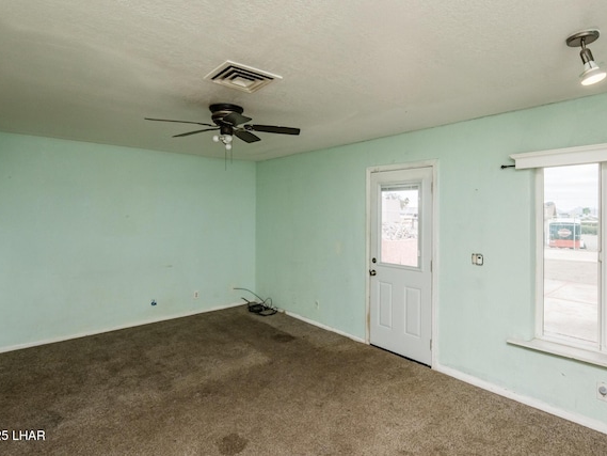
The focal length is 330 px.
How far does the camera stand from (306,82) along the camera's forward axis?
229cm

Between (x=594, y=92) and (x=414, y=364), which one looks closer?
(x=594, y=92)

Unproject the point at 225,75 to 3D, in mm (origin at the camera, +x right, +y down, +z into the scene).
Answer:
(-504, -992, 2154)

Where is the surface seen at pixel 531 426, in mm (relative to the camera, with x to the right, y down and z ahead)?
(1715, 1489, 2435)

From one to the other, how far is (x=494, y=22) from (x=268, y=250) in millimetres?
4663

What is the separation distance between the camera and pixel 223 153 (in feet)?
16.7

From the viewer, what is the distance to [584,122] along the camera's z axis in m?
2.47

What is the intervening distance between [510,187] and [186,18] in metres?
2.76

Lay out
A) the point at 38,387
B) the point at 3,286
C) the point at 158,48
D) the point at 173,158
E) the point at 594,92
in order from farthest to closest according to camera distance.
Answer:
the point at 173,158 → the point at 3,286 → the point at 38,387 → the point at 594,92 → the point at 158,48

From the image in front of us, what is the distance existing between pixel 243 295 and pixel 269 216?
1.50m

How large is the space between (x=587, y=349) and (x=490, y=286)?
31.5 inches

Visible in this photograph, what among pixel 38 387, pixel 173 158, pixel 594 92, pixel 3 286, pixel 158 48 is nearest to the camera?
pixel 158 48

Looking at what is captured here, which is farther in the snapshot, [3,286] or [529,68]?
[3,286]

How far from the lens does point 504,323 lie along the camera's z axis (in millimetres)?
2897

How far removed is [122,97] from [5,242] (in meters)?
2.64

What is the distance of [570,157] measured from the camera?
247 cm

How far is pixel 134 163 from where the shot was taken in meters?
4.72

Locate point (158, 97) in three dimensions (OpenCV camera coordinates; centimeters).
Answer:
(-114, -103, 263)

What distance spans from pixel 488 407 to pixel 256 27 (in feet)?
10.5

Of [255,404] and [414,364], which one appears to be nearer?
[255,404]

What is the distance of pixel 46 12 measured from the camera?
60.4 inches

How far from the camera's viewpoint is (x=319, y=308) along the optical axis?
475 cm

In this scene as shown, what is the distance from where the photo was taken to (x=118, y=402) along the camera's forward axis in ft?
9.31
